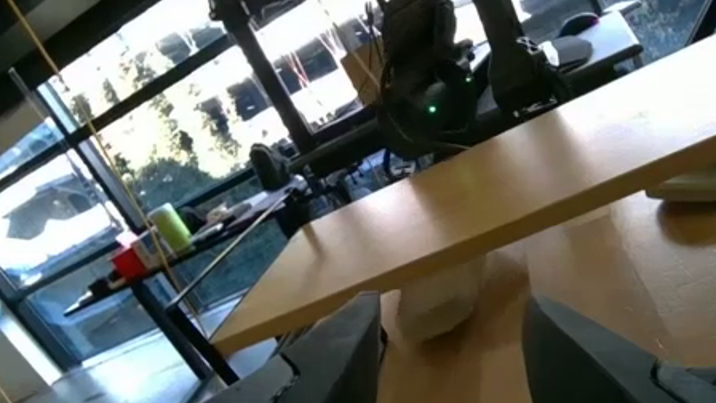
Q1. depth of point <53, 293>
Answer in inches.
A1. 154.4

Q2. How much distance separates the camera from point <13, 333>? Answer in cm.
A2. 401.4

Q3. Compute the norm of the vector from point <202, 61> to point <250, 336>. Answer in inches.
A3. 122.7

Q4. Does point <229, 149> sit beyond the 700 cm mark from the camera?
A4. no

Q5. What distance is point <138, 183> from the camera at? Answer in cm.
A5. 350.6

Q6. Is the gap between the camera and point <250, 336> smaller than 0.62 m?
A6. yes

